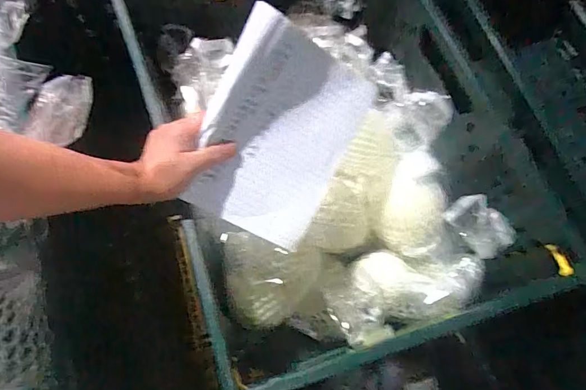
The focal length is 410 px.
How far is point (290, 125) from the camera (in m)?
0.424
